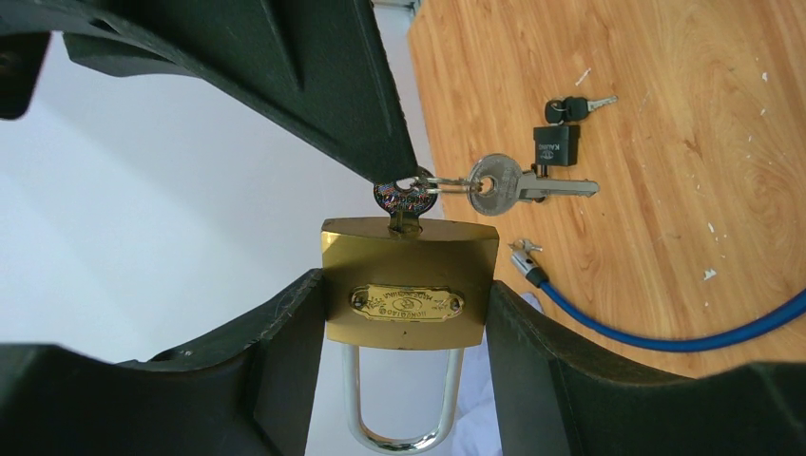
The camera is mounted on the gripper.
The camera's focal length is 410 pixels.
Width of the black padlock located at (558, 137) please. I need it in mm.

About 51 mm.

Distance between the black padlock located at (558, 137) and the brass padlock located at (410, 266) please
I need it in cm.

About 42.2 cm.

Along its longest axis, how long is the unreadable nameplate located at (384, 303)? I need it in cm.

About 3.7 cm.

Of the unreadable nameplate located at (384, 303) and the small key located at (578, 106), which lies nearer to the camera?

The unreadable nameplate.

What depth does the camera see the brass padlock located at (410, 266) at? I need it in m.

About 0.130 m.

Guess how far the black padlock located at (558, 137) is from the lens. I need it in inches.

About 19.3 in.

